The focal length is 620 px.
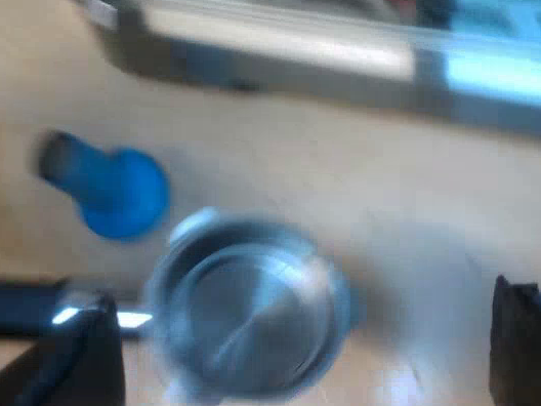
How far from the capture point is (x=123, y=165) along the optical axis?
0.33 metres

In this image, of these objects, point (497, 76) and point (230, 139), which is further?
point (230, 139)

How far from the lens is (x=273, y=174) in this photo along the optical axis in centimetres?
33.5

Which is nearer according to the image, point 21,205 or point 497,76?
point 497,76

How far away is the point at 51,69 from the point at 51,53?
1.0 cm

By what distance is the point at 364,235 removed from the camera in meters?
0.31

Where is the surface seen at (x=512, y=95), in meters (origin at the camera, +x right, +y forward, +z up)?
(0.100, 0.258, 0.044)

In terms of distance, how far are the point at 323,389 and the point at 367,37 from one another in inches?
6.47

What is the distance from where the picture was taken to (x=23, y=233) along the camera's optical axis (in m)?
0.36

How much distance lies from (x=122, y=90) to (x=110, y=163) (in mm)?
73

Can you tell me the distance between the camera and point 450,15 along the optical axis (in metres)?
0.27

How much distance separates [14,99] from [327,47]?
212 millimetres

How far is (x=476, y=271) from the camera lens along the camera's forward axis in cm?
29.5

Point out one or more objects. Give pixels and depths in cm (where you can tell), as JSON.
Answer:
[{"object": "round shiny metal holder", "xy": [249, 314]}, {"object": "table", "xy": [387, 206], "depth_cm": 31.5}]

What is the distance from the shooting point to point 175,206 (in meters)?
0.34

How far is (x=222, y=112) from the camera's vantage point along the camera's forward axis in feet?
1.16

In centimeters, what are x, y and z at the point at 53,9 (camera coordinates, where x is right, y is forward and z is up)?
(-13.5, 40.2, 12.1)
